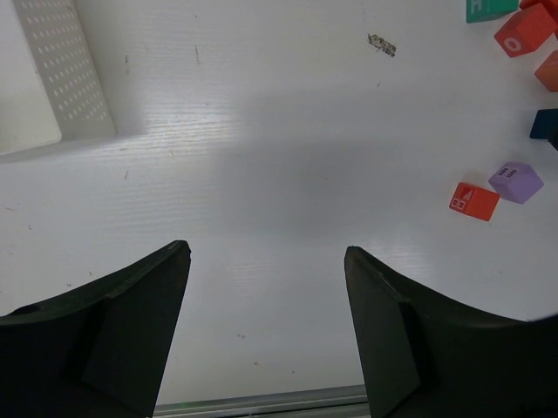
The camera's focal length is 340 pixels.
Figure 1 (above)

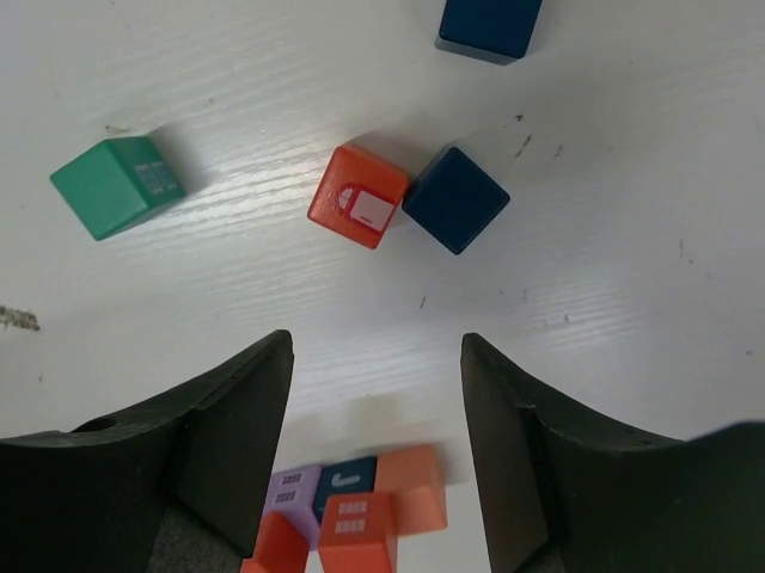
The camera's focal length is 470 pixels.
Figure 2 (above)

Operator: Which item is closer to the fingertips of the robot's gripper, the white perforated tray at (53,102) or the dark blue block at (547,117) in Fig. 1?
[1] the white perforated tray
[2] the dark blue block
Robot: [1] the white perforated tray
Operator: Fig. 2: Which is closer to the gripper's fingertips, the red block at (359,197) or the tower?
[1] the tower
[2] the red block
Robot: [2] the red block
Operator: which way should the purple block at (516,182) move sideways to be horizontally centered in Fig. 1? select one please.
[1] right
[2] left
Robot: [2] left
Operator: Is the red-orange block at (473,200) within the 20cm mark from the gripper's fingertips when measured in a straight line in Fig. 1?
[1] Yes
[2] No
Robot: [2] No
